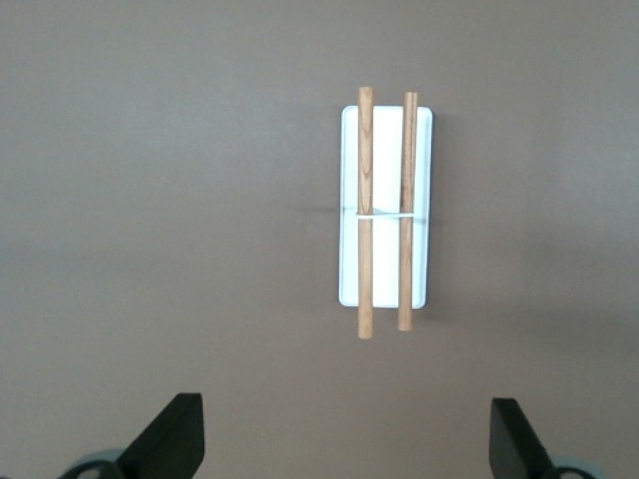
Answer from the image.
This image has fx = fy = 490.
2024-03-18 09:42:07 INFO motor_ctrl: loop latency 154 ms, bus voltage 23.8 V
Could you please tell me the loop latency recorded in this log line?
154 ms
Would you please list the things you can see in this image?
Two wooden rods, a white rounded rectangular object, two dark gripper fingers
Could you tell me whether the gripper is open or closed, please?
The gripper is open.
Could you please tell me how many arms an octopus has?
Eight arms
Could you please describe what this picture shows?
Two wooden rods lie across a white rectangular object with rounded corners on a plain greyish-brown surface, with two dark gripper fingers at the bottom edge.
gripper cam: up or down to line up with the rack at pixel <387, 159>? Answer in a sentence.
To face the rack at pixel <387, 159> head-on, the arm should shift in its camera frame up.
